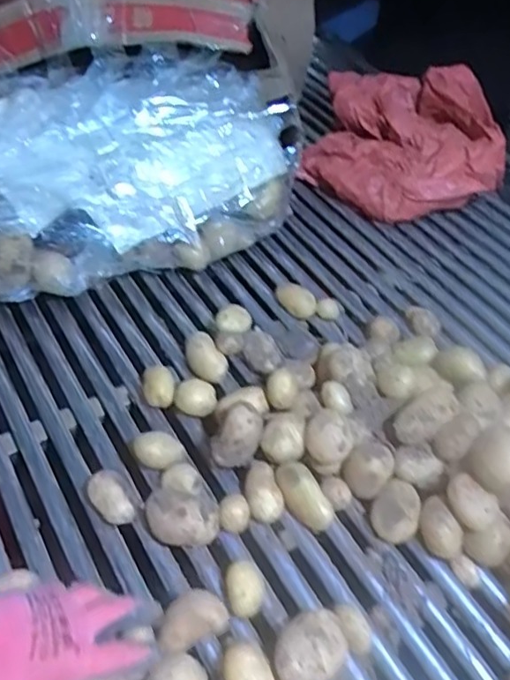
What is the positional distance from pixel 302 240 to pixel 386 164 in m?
0.18

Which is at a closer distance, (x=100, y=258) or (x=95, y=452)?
(x=95, y=452)

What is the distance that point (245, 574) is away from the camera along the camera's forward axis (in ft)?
1.68

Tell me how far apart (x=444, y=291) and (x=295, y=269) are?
21.2 cm

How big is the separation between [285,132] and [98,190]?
0.26 metres

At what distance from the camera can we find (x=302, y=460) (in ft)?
1.98

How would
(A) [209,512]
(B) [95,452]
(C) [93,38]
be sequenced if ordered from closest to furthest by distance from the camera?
1. (A) [209,512]
2. (B) [95,452]
3. (C) [93,38]

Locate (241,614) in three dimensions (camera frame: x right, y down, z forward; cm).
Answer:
(-1.1, 22.5, 49.8)

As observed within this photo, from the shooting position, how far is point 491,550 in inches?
21.48

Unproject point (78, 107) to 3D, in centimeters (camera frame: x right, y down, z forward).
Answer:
(-20.8, -27.5, 69.0)

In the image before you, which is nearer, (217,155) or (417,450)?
(417,450)

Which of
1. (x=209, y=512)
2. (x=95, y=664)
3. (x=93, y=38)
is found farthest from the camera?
(x=93, y=38)

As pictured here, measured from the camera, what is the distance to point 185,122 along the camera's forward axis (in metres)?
0.72

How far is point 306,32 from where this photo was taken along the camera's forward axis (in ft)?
3.18

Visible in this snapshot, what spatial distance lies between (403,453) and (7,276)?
46.0cm

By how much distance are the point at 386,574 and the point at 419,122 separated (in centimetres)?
67.0

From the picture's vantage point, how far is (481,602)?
549mm

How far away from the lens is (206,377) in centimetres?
65.8

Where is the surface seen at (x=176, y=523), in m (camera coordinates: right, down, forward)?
(-0.068, 0.159, 0.521)

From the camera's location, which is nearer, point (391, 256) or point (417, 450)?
point (417, 450)

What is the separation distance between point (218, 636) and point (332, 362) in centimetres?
27.8

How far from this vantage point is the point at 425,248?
2.949 feet

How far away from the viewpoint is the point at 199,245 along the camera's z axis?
73.7 centimetres
